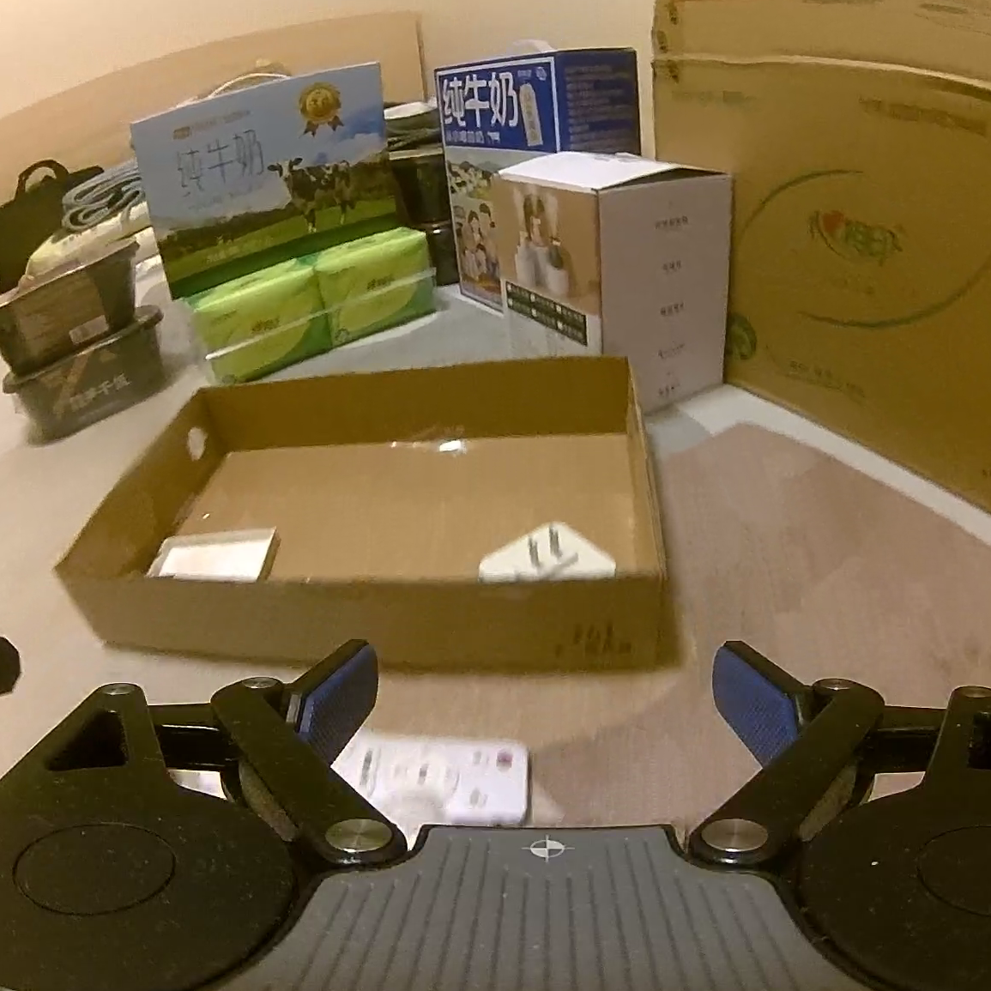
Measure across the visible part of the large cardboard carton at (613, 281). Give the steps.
True size ≈ 17.2 cm
Edges: (504, 275), (727, 288)
Size in pixels = √((727 − 504)² + (288 − 275)²) = 223 px
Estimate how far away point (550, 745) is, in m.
0.270
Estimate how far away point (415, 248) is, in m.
0.632
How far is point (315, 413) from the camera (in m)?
0.455
